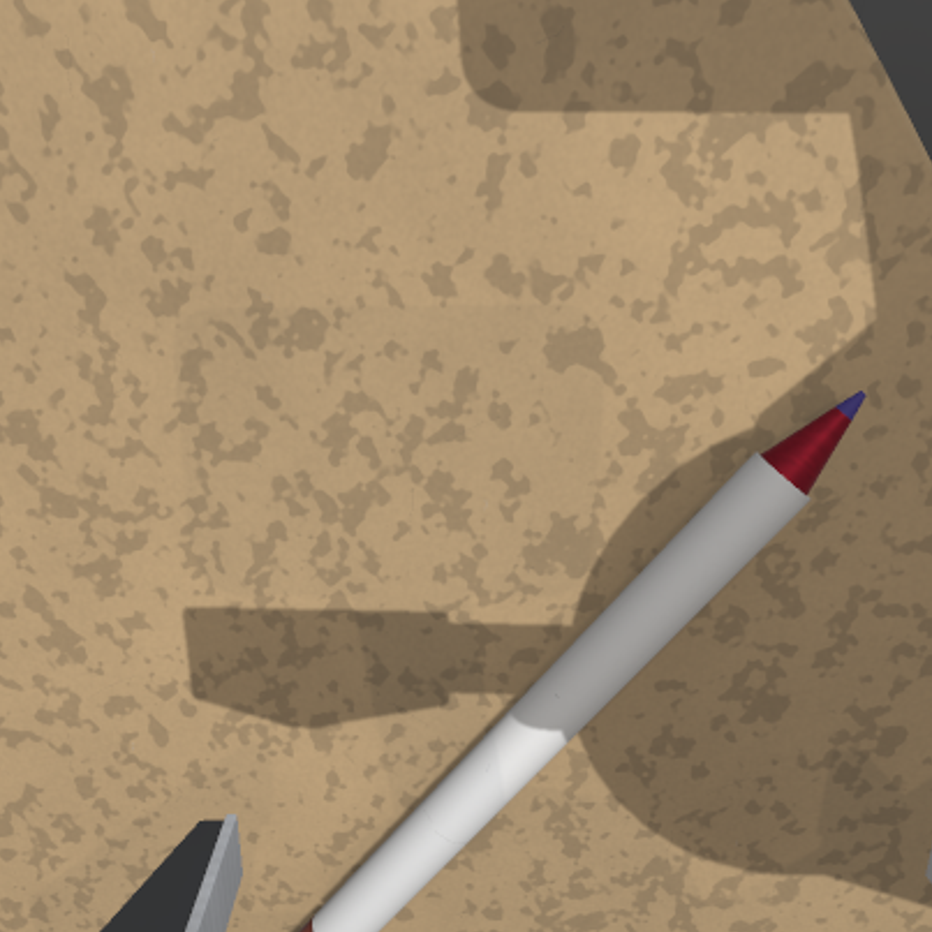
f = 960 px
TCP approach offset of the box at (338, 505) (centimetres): 3
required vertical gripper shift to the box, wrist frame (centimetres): up 3
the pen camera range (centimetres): 12
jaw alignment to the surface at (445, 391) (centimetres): left 2, then up 4
